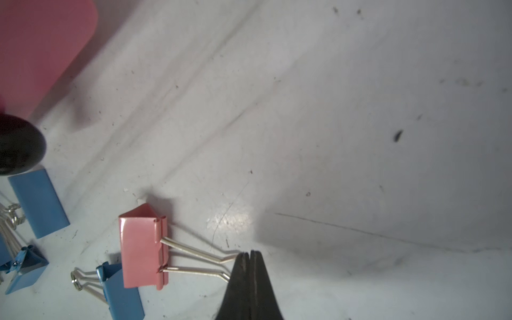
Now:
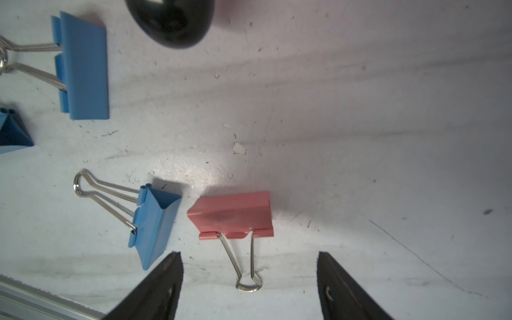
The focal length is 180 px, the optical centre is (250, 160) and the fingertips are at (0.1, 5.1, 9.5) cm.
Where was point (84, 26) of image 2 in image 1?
[27, 176]
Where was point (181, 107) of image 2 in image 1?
[97, 192]
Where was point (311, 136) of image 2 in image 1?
[178, 163]
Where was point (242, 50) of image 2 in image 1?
[105, 131]
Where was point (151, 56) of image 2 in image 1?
[68, 169]
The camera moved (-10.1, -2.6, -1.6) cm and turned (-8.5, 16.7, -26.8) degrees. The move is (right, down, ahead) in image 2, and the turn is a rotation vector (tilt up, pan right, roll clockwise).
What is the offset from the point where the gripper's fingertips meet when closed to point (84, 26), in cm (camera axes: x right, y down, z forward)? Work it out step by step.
Match in image 1: (27, 176)
Lens distortion: small
Without the rotation = (27, 176) rotated by (8.5, -16.7, 26.8) degrees = (-172, -45)
Disparity in x = -172 - 84 = -256 px
Pixels from centre = -172 - 250 = -422 px
Depth = (focal length * move right - pixels from centre * move ahead) / disparity = (180 * (-10.1) - (-422) * (-1.6)) / (-256) = (-1818 - 675.2) / (-256) = -2493.2 / (-256) = 9.7 cm
Right of the camera ~ -8.9 cm
Down from the camera ~ -6.8 cm
From the fingertips = (right, down, depth) - fingertips = (-8.9, -6.8, 9.7) - (0.1, 5.1, 9.5) = (-9.0, -11.9, 0.2) cm
Would closing now pinch that exact spot? no
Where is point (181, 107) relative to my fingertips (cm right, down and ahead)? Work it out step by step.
Match in image 1: (97, 192)
Lens distortion: small
Without the rotation = (97, 192) rotated by (8.5, -16.7, 26.8) degrees = (-21, 55)
Disparity in x = -21 - 181 = -202 px
Pixels from centre = -21 - 250 = -271 px
Depth = (focal length * move right - pixels from centre * move ahead) / disparity = (180 * (-10.1) - (-271) * (-1.6)) / (-202) = (-1818 - 433.6) / (-202) = -2251.6 / (-202) = 11.1 cm
Right of the camera ~ -4.3 cm
Down from the camera ~ -3.1 cm
From the fingertips = (right, down, depth) - fingertips = (-4.3, -3.1, 11.1) - (0.1, 5.1, 9.5) = (-4.4, -8.2, 1.6) cm
Would closing now pinch that exact spot? no
